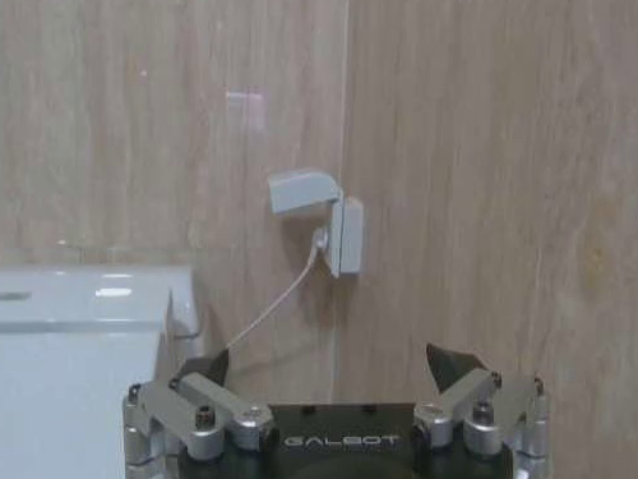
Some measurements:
Prompt: Give me the range from the camera to the surface at (x=245, y=38).
Response: 0.567 metres

Prompt: Quick one: the surface at (x=476, y=443) or the surface at (x=317, y=22), which is farther out from the camera?
Response: the surface at (x=317, y=22)

Prompt: Looking at this photo, what's the depth of the surface at (x=7, y=234)?
Response: 0.560 metres

Prompt: Find out if the surface at (x=13, y=13) is farther than 0.7 metres from the camera
Yes or no?
Response: no

Prompt: If I drew a straight line from the surface at (x=9, y=21) to the surface at (x=476, y=443), how long would it be?
Response: 0.637 metres

Prompt: What is the depth value of the surface at (x=9, y=21)?
Response: 0.509 metres

Prompt: Depth of the surface at (x=437, y=418) from the viewer?
Response: 0.121 metres

Prompt: Now find how far the surface at (x=317, y=22) is from the surface at (x=437, y=418).
Response: 0.538 metres

